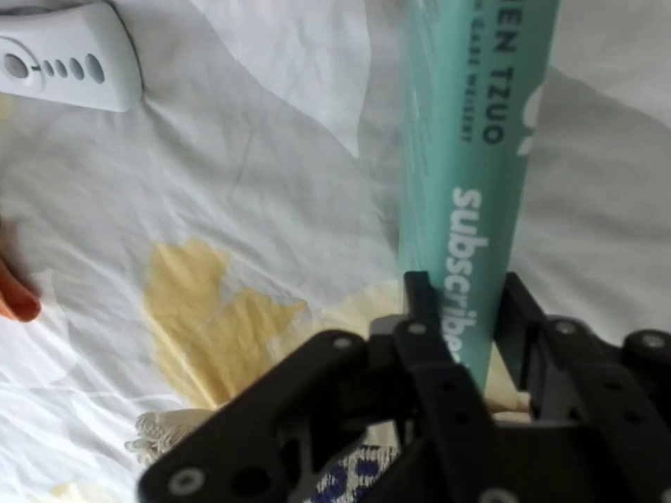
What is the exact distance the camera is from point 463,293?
0.147m

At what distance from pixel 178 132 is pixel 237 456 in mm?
294

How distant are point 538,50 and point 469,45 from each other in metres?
0.015

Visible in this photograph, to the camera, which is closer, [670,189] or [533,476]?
[533,476]

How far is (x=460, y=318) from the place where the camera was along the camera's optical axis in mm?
152

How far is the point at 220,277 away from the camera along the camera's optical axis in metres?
0.416

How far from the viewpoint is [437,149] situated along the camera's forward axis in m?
0.129

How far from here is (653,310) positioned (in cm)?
32.1

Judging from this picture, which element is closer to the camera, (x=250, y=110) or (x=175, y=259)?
(x=250, y=110)

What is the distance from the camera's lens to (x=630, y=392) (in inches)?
3.63

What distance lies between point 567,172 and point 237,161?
208mm

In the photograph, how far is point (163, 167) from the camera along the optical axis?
36.4cm

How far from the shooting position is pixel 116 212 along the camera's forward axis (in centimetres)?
40.1

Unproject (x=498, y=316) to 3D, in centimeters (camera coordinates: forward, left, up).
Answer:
(15.5, -5.0, -2.0)

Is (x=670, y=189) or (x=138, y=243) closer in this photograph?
(x=670, y=189)

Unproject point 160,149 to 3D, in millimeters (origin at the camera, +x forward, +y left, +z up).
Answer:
(356, 119, 69)

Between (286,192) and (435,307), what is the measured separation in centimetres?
22.6

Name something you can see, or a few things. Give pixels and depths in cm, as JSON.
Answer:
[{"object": "white remote", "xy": [42, 60], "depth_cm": 31.5}]
